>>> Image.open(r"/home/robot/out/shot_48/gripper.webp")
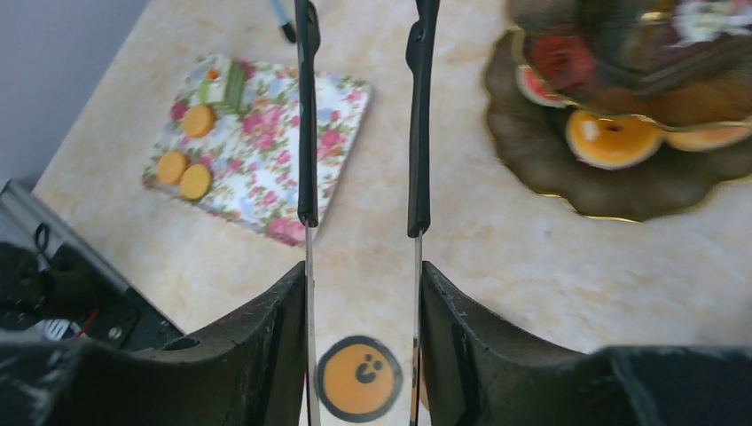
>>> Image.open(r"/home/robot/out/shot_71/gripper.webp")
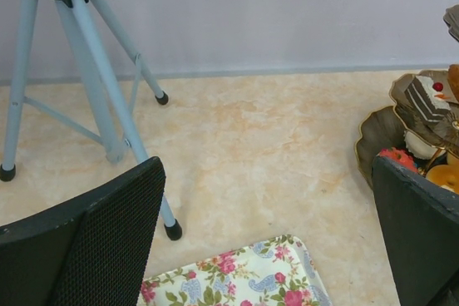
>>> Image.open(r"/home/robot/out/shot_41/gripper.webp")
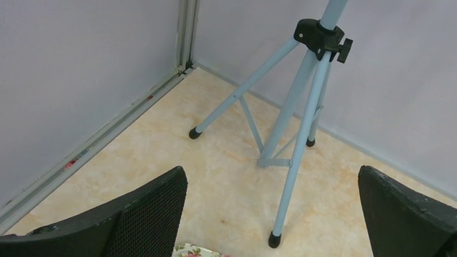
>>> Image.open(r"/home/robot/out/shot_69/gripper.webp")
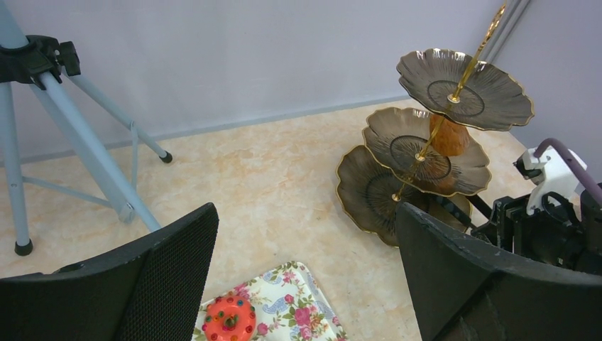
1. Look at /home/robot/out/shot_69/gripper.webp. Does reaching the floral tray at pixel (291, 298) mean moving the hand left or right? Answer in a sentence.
It's left for the floral tray at pixel (291, 298).
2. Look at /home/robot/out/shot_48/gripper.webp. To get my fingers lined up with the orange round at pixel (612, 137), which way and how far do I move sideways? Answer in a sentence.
I'd say 20.6 centimetres to the right.
